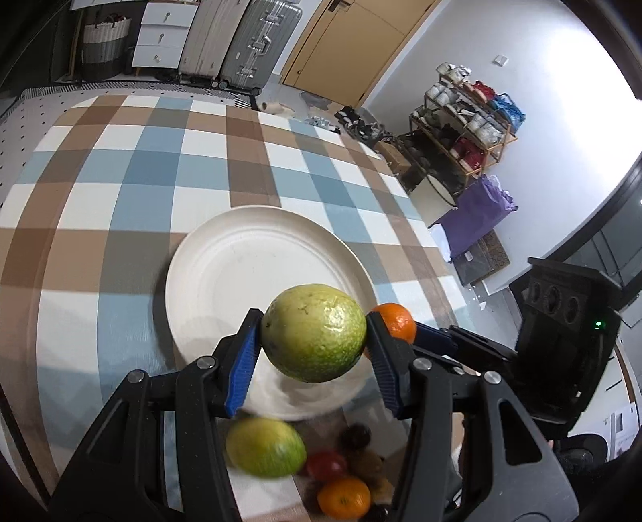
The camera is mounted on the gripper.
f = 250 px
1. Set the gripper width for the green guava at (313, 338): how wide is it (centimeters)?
About 5 cm across.
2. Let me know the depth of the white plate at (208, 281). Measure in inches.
I'd say 8 in.
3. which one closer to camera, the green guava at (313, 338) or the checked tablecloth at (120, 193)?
It looks like the green guava is nearer.
